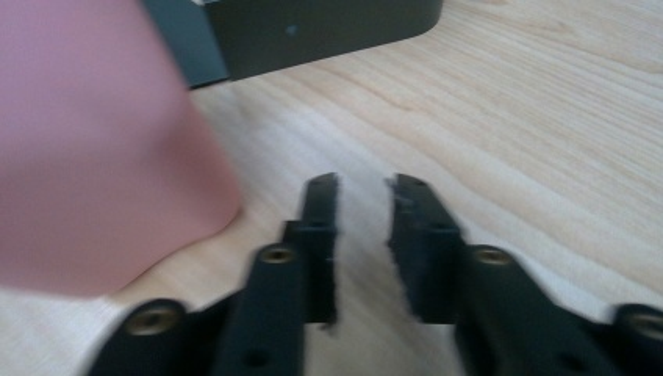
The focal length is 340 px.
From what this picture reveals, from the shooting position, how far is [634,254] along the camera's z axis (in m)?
0.123

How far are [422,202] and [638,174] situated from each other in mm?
114

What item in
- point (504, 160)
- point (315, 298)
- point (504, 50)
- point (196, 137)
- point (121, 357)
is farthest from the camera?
point (504, 50)

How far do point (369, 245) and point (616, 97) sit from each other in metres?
0.135

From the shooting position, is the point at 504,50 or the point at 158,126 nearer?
the point at 158,126

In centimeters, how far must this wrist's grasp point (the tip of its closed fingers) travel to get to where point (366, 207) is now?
2.0

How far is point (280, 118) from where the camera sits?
0.495ft

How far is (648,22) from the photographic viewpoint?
0.576 feet

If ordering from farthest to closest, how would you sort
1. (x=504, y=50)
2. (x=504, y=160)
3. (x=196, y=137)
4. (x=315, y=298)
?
(x=504, y=50) > (x=504, y=160) > (x=196, y=137) > (x=315, y=298)

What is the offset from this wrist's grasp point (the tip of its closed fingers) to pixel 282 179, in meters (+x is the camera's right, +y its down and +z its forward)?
(-0.028, -0.010, 0.025)

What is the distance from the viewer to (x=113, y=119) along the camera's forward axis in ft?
0.263

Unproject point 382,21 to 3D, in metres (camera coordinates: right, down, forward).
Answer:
(0.024, -0.077, 0.158)

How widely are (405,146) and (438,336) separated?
74 mm

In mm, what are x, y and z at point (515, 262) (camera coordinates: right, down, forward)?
(38, 15, 70)

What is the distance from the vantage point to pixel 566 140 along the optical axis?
0.145 m

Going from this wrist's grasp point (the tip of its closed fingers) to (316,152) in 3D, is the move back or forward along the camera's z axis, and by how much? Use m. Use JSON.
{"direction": "forward", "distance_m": 0.031}

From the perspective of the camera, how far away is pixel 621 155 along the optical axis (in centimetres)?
14.1

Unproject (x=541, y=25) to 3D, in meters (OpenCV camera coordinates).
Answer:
(0.110, -0.084, 0.176)

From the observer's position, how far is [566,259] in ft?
0.401

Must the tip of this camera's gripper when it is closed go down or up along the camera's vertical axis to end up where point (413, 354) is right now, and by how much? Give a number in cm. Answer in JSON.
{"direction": "down", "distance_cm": 4.7}

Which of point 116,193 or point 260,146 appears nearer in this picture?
point 116,193

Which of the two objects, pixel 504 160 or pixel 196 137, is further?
pixel 504 160

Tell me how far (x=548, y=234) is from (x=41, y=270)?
165 mm

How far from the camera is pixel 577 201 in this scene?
0.132 m

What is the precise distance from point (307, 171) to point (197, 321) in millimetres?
83

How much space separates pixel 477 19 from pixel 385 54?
0.184 feet

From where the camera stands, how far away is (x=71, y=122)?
0.075 meters
